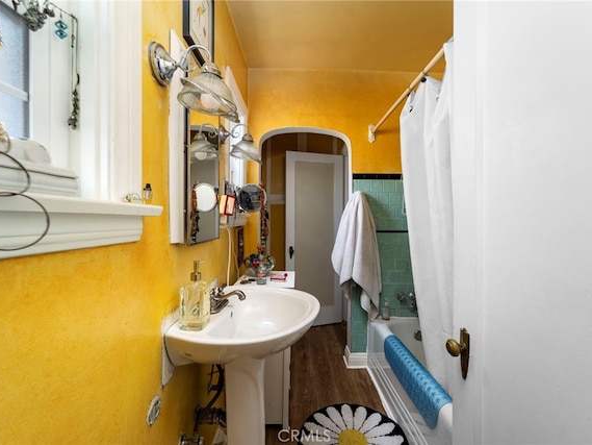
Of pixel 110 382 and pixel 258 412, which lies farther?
pixel 258 412

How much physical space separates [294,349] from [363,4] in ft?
8.75

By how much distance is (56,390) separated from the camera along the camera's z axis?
42 cm

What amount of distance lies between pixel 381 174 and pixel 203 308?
5.87 feet

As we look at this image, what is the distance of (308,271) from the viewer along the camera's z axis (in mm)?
2917

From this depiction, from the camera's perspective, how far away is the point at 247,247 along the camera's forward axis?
6.72ft

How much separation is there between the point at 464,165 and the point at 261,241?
5.15ft

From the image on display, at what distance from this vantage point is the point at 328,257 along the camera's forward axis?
3.00 m

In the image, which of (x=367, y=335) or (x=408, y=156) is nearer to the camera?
(x=408, y=156)

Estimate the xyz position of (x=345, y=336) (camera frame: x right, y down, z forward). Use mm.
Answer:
(534, 1200, 2653)

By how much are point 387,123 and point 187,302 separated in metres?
2.02

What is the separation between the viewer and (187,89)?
67cm

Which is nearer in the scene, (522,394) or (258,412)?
(522,394)

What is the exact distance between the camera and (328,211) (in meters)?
3.00

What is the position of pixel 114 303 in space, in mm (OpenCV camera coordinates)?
(-394, 178, 561)

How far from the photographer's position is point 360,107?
6.92ft

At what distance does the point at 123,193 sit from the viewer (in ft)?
1.86

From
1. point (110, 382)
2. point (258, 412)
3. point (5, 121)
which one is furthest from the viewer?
point (258, 412)

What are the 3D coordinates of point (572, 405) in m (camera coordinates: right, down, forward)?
(0.41, 0.27, 0.37)

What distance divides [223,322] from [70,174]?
68cm

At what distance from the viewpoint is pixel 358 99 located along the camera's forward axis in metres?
2.11

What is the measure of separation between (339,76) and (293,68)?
385 mm

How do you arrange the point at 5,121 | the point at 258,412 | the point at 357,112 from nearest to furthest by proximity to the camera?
the point at 5,121
the point at 258,412
the point at 357,112
